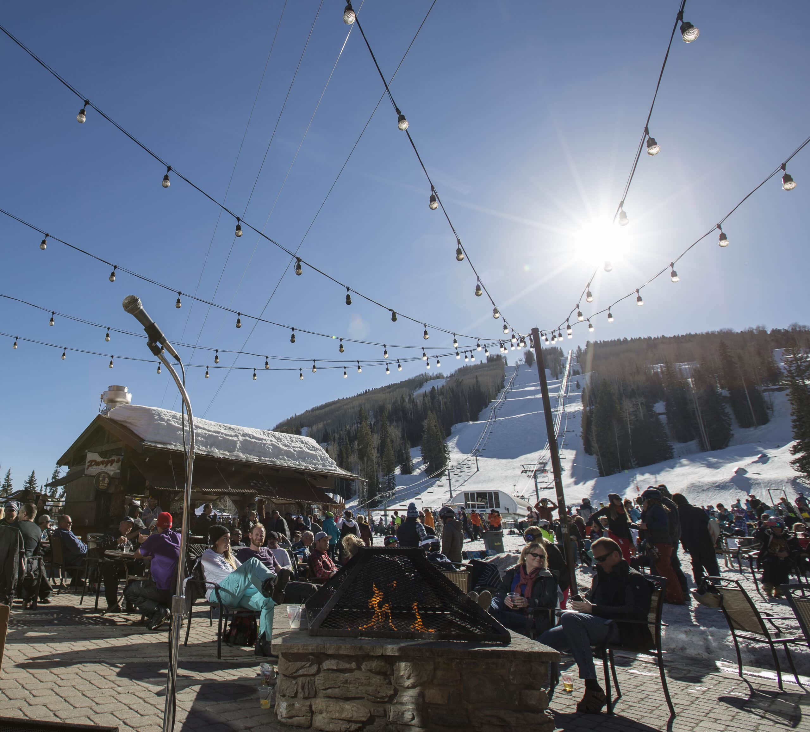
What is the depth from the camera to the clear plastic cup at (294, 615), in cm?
405.5
